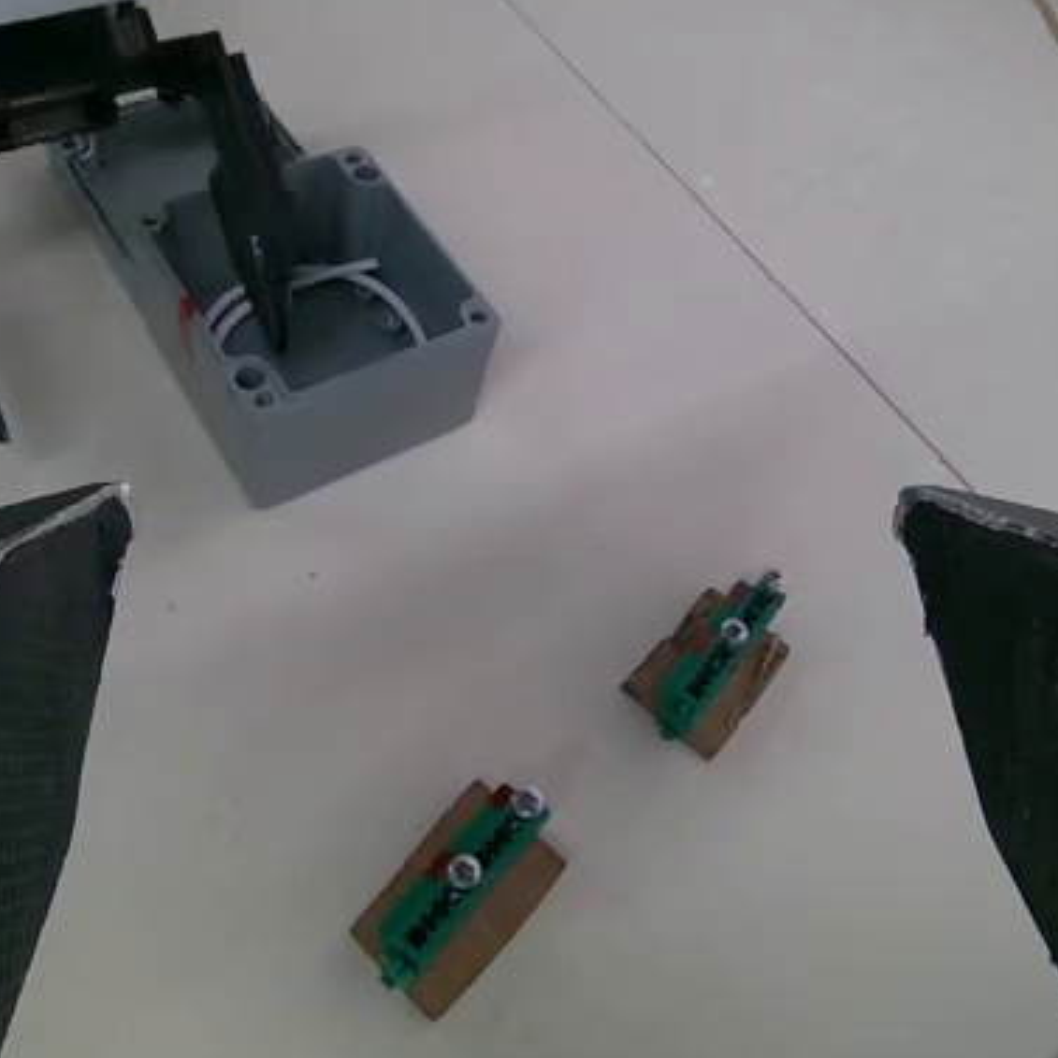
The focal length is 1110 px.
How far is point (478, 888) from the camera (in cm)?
22.7
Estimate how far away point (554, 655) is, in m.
0.28
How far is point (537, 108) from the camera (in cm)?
41.5
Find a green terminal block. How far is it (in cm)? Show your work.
Position in the image: (500, 832)
Edge pixels: (383, 975), (530, 790)
Apparent size = √((530 − 383)² + (975 − 790)²) = 236 px
Physical size ≈ 4.7 cm
Depth = focal length × physical size ÷ apparent size = 1110 × 4.7 ÷ 236 = 22.1 cm
